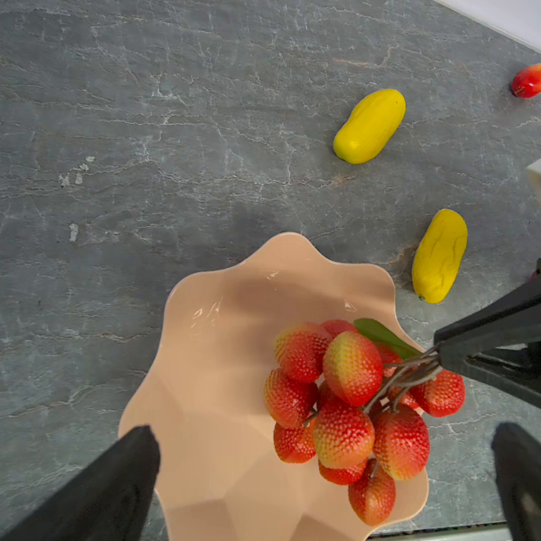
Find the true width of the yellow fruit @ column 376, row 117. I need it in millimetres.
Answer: about 53 mm
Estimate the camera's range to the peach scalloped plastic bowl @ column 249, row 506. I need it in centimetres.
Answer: about 26.8 cm
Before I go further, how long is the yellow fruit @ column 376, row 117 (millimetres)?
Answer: about 106 mm
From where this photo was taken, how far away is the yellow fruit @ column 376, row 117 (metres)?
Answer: about 0.390 m
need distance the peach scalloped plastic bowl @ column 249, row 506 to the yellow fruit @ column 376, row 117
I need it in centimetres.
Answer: about 37.5 cm
